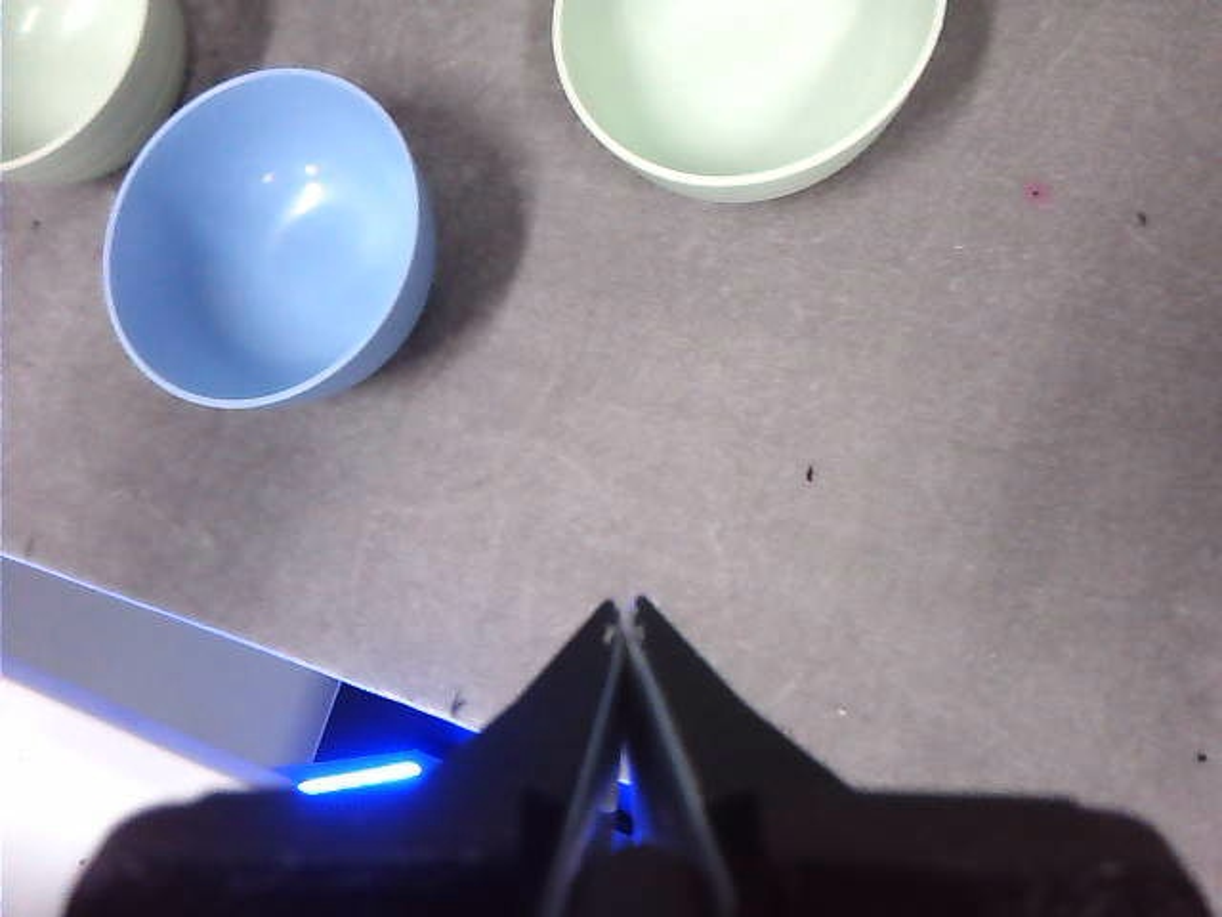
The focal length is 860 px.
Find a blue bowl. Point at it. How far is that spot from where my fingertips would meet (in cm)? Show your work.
Where the fingertips would meet: at (625, 621), depth ≈ 13.4 cm
Blue bowl: at (262, 234), depth ≈ 39.0 cm
Forward = object depth − fingertip depth = 39.0 − 13.4 = 25.6 cm
Right of the fingertips ≈ -16.4 cm
Down from the fingertips ≈ -12.6 cm
Distance = √(forward² + right² + down²) = √(25.6² + (-16.4)² + (-12.6)²) = 32.9 cm
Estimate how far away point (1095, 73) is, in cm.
32.5
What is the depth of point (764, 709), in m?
0.32
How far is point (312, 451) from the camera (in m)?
0.37
